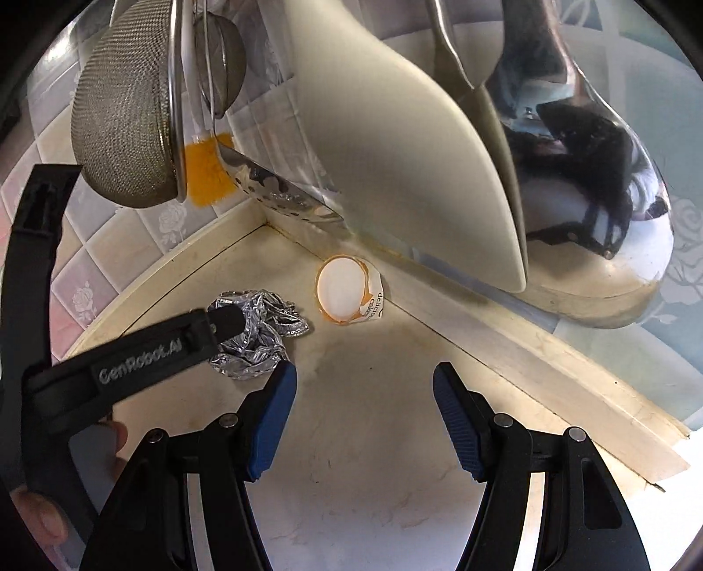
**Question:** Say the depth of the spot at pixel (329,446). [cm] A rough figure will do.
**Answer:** 14

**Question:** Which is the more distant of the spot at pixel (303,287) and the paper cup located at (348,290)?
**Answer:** spot at pixel (303,287)

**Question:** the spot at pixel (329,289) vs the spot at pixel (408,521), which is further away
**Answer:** spot at pixel (329,289)

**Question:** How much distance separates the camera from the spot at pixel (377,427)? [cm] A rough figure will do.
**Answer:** 14

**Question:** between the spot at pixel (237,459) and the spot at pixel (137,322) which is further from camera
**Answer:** spot at pixel (137,322)

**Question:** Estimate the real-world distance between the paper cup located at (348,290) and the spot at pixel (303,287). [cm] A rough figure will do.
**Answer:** 6

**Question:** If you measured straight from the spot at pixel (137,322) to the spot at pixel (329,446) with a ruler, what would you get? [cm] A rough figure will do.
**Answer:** 30

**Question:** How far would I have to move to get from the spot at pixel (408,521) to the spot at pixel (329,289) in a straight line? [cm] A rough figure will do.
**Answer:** 16

